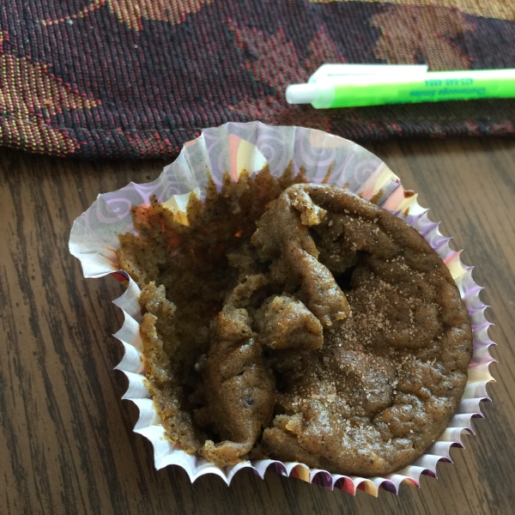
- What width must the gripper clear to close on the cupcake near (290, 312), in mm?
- 71 millimetres
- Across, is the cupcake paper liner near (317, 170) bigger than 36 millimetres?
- Yes
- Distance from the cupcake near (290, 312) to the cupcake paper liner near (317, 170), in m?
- 0.031 metres
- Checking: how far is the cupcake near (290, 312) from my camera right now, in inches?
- 4.7 inches
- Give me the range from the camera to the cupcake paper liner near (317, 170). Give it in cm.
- 13.6 centimetres
